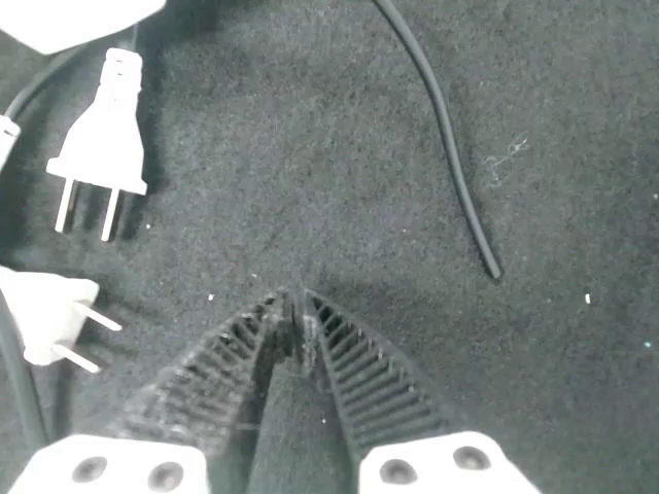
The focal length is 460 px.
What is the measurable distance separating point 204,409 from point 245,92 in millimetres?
88

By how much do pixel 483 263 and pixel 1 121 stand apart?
13.7 cm

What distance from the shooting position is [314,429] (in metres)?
0.129

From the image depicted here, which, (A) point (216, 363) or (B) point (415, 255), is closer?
(A) point (216, 363)

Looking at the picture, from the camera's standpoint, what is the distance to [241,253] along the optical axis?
131 millimetres

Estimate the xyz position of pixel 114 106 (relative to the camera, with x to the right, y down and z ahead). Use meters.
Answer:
(-0.060, -0.037, 0.123)

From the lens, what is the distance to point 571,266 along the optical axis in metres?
0.133

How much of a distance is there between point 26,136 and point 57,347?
60mm

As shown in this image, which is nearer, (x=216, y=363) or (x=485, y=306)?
(x=216, y=363)

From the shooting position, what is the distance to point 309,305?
0.387ft

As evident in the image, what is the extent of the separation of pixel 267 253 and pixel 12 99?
0.279ft

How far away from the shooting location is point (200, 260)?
0.130m

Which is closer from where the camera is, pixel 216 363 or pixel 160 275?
pixel 216 363

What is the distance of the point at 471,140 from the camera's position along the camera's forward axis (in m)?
0.134

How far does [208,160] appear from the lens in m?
0.132

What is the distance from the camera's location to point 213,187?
0.132 m

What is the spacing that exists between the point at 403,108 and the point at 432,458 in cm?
9.5

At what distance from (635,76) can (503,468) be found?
123 mm

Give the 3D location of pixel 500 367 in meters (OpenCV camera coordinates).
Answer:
(0.045, 0.034, 0.131)

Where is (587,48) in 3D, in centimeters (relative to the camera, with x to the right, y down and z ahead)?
(7.3, -5.8, 13.7)

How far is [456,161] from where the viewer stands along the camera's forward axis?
133 mm
